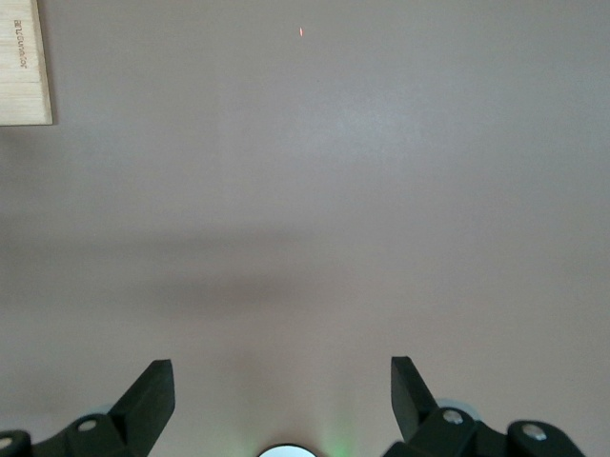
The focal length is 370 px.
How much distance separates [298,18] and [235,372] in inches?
24.25

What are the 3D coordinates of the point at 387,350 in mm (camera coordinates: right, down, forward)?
(145, 220, 668)

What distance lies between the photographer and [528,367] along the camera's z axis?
0.67 meters

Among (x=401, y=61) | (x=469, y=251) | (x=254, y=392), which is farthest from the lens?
(x=254, y=392)

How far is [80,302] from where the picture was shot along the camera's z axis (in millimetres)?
656

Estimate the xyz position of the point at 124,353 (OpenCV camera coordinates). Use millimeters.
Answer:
(-336, 227, 672)

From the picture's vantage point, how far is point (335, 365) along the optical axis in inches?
26.50

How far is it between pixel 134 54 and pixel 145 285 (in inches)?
15.15

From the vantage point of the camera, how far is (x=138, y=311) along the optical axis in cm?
65.8

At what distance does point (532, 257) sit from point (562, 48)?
1.122ft

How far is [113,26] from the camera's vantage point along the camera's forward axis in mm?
580

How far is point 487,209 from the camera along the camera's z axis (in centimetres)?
62.4

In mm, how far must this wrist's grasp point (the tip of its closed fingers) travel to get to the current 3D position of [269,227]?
475

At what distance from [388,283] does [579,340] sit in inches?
14.46

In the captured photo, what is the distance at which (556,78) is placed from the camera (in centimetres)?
58.7

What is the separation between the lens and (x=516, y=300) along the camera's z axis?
0.65m

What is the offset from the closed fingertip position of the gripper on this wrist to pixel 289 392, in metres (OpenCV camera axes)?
(-0.023, 0.243, 0.519)

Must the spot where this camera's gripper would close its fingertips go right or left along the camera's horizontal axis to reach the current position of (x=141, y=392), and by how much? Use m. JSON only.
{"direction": "left", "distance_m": 0.045}

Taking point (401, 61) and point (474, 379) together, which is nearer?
point (401, 61)

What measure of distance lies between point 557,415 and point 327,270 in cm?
51.7

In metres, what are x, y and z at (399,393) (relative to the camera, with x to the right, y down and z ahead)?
(0.035, 0.062, 0.138)

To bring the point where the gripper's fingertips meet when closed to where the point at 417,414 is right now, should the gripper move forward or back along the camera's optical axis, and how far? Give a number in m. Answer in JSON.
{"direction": "back", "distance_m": 0.050}

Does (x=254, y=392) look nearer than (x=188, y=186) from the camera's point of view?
No

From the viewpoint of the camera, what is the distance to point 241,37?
0.58m

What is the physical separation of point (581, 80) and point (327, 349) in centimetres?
61.7

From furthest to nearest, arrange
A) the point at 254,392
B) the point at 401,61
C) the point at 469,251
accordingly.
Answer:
the point at 254,392
the point at 469,251
the point at 401,61
